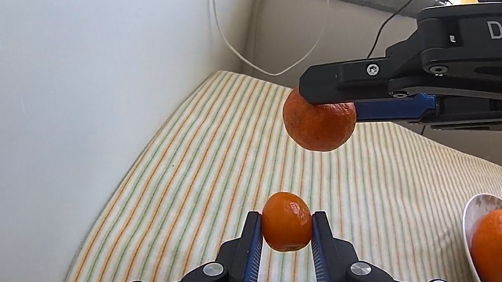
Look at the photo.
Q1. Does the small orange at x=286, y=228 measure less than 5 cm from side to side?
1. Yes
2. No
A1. 1

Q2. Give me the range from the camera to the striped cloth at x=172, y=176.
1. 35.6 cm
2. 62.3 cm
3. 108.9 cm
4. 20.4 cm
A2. 4

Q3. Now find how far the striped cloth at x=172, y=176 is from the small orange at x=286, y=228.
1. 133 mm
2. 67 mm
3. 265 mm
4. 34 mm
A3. 1

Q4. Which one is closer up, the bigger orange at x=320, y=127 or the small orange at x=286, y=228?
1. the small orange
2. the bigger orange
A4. 1

